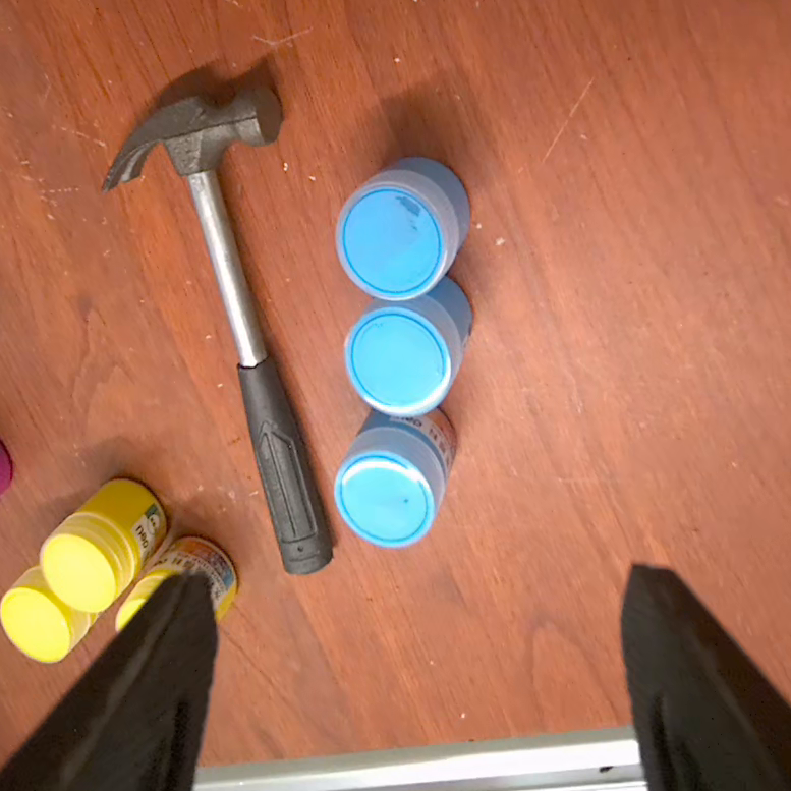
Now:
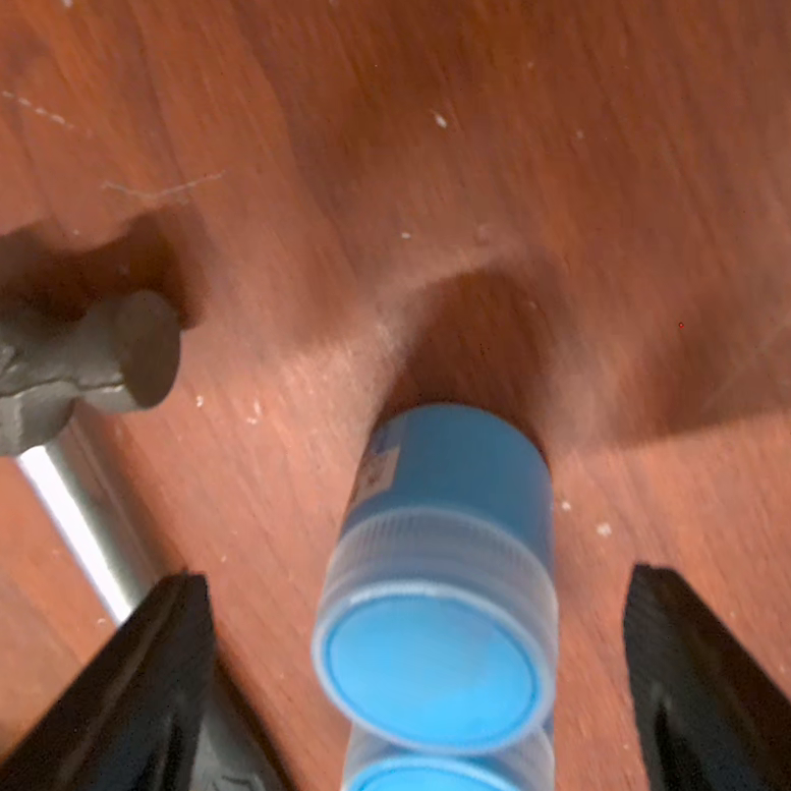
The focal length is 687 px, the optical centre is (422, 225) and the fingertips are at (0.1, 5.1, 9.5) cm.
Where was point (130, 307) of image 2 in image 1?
[260, 92]
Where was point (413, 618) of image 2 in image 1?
[385, 206]
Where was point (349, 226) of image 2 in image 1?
[370, 55]
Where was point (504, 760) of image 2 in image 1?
[430, 310]
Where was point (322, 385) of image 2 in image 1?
[351, 151]
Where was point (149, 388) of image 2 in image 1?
[269, 133]
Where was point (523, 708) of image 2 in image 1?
[434, 264]
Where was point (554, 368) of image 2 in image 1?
[470, 135]
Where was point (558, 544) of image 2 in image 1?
[475, 252]
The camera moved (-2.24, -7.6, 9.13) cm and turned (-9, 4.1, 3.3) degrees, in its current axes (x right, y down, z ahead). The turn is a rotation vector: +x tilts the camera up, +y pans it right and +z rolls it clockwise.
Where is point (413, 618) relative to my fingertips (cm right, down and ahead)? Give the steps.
Same point in image 1: (385, 206)
Lens distortion: small
Without the rotation = (385, 206) rotated by (9, -4.1, -3.3) degrees = (330, 100)
Disparity in y = 100 - 618 = -518 px
Pixels from centre = 100 - 225 = -125 px
Depth = (focal length * move down - pixels from centre * move ahead) / disparity = (687 * (-7.6) - (-125) * 9.13) / (-518) = (-5221.2 - (-1141.25)) / (-518) = -4079.95 / (-518) = 7.9 cm
Right of the camera: about -0.1 cm
Down from the camera: about 4.2 cm
Offset = (right, down, depth) - fingertips = (-0.1, 4.2, 7.9) - (0.1, 5.1, 9.5) = (-0.2, -0.9, -1.6) cm
If I closed now, would that point be between the fingertips? maybe
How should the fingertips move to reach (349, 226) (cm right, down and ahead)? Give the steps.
Same point in image 1: (370, 55)
Lens distortion: small, but non-square pixels can throw off triangulation
Depth by eye: about 9.9 cm
Right of the camera = (x - centre x) * depth / focal length = (349 - 422) * 9.9 / 687 = -1.1 cm
Down from the camera = (y - centre y) * depth / focal length = (226 - 225) * 9.9 / 687 = 0.0 cm
Offset = (right, down, depth) - fingertips = (-1.1, 0.0, 9.9) - (0.1, 5.1, 9.5) = (-1.2, -5.1, 0.4) cm
If I closed now, would that point be between the fingertips? no
